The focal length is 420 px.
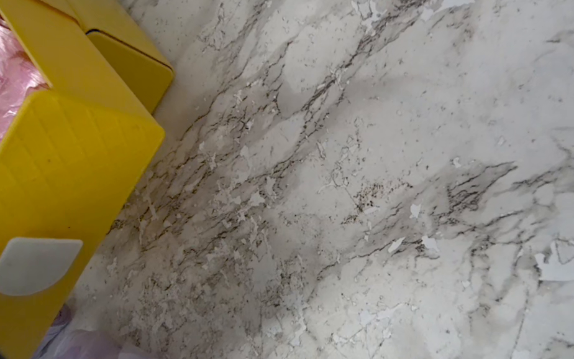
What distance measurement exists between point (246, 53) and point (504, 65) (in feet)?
0.642

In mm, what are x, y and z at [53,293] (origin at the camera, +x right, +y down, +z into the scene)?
(-130, 62, 267)

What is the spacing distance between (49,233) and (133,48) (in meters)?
0.155

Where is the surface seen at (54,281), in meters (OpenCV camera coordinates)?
(-0.127, 0.054, 0.262)

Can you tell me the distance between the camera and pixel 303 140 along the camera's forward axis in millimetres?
292

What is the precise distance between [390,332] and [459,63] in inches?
5.93

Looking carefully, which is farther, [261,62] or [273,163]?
[261,62]

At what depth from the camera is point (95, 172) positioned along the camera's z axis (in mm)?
241

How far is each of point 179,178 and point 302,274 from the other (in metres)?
0.141

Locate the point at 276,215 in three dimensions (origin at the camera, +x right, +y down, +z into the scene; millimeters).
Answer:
(-5, 24, 294)

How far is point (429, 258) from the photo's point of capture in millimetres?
223

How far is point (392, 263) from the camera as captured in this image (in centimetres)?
23.6

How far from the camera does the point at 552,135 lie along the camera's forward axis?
0.195 m

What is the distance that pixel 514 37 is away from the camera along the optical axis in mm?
215

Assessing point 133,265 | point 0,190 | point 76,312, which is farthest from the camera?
point 76,312

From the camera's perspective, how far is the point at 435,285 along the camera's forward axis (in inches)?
8.61

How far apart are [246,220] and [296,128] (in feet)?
0.232

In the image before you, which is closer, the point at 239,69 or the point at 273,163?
the point at 273,163

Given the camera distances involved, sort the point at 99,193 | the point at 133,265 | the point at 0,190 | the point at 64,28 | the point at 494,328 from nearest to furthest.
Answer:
the point at 494,328
the point at 0,190
the point at 99,193
the point at 64,28
the point at 133,265

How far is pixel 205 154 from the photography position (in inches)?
13.67

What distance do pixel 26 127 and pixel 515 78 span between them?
0.239 meters

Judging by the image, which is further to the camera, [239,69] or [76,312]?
[76,312]

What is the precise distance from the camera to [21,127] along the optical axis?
210 millimetres
